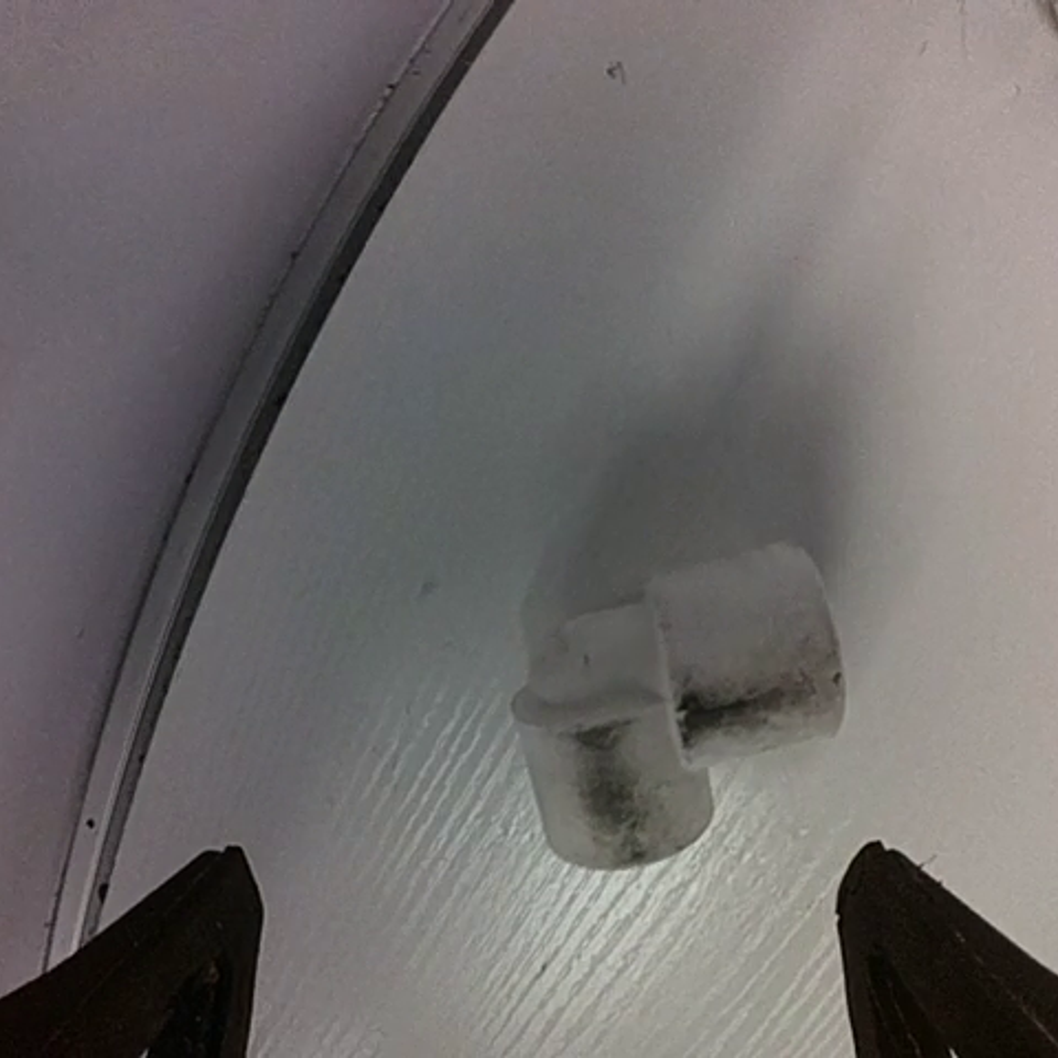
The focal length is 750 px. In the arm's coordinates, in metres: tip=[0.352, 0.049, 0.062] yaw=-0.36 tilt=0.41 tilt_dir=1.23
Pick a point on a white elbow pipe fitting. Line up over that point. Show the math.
White elbow pipe fitting: at (677, 699)
Going straight down, the gripper lands at: (563, 807)
Gap right in the picture ≈ 0.019 m
Gap up in the picture ≈ 0.021 m
Picture right, in the arm's axes = (cos(yaw), sin(yaw)) = (cos(-0.36), sin(-0.36)) = (0.936, -0.352)
Picture up, in the arm's axes = (-sin(yaw), cos(yaw)) = (0.352, 0.936)
Move = gap right × picture right + gap up × picture up = 0.019 × (0.936, -0.352) + 0.021 × (0.352, 0.936) = (0.025, 0.013) m
New position = tip + move = (0.352, 0.049) + (0.025, 0.013) = (0.377, 0.062) m
Distance to move = √(0.025² + 0.013²) = 0.028 m
Already lined up (within 0.02 m)? 0.028 ≥ 0.02, so no
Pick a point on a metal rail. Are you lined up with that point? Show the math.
Metal rail: at (247, 419)
Going straight down, the gripper lands at: (563, 807)
Gap right in the picture ≈ -0.072 m
Gap up in the picture ≈ 0.072 m
Picture right, in the arm's axes = (cos(yaw), sin(yaw)) = (cos(-0.36), sin(-0.36)) = (0.936, -0.352)
Picture up, in the arm's axes = (-sin(yaw), cos(yaw)) = (0.352, 0.936)
Move = gap right × picture right + gap up × picture up = -0.072 × (0.936, -0.352) + 0.072 × (0.352, 0.936) = (-0.042, 0.093) m
New position = tip + move = (0.352, 0.049) + (-0.042, 0.093) = (0.310, 0.142) m
Distance to move = √((-0.042)² + 0.093²) = 0.102 m
Lined up (within 0.02 m)? 0.102 ≥ 0.02, so no
